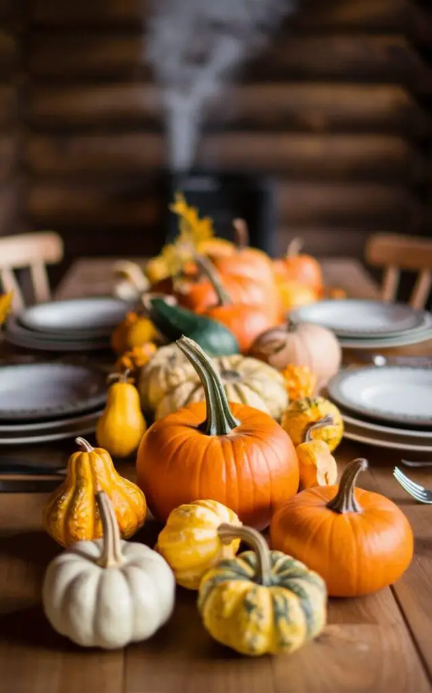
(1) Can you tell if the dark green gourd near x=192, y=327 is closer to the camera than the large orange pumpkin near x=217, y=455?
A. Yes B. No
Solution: B.
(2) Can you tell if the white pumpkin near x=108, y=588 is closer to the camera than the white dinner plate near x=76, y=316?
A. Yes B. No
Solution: A.
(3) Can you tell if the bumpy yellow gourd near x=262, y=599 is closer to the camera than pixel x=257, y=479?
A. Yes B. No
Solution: A.
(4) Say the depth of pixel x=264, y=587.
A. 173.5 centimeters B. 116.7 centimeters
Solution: B.
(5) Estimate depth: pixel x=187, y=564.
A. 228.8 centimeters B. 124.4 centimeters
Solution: B.
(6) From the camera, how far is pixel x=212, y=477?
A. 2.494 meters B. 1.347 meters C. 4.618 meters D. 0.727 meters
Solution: B.
